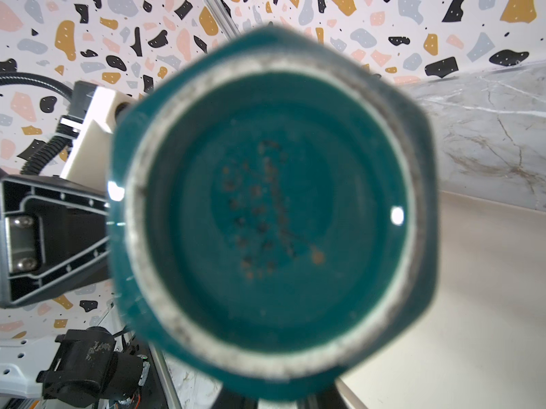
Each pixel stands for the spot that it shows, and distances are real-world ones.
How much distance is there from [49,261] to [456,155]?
461mm

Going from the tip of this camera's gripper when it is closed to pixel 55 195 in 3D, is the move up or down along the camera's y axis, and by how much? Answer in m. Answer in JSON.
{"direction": "up", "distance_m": 0.055}

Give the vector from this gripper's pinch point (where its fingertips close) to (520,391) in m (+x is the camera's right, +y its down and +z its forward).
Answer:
(0.204, 0.095, 0.091)

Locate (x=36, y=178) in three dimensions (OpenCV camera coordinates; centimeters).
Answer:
(-13.2, -1.4, 13.1)

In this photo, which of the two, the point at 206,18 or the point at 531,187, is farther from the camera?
the point at 206,18

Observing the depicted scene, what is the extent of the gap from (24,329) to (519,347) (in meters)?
0.914

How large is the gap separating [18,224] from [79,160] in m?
0.063

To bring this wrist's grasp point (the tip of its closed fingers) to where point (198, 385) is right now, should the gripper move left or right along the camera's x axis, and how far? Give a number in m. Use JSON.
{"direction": "left", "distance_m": 0.120}

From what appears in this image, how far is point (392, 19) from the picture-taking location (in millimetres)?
449

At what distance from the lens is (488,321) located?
0.720 ft

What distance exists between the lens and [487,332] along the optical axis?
216mm

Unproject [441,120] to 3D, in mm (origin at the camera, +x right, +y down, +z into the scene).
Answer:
(292, -136, 389)

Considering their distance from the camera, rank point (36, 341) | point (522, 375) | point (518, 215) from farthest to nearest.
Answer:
1. point (36, 341)
2. point (518, 215)
3. point (522, 375)

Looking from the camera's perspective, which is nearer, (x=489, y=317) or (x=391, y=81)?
(x=489, y=317)

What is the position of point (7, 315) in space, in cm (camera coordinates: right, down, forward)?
(-61.2, 23.9, 54.8)

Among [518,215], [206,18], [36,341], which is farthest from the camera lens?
[206,18]

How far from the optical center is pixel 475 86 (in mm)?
387

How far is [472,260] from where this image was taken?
0.832ft

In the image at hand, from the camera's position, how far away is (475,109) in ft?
1.192

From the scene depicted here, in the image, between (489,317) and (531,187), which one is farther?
(531,187)

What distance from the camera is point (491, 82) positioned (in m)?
0.375

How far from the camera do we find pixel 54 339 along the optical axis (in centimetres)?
35.7

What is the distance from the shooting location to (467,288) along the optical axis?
24.3 cm

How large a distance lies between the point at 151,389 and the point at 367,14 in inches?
30.85

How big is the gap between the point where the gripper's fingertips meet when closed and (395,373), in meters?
0.223

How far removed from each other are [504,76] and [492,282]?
0.340 meters

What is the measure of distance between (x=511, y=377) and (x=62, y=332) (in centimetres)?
88.3
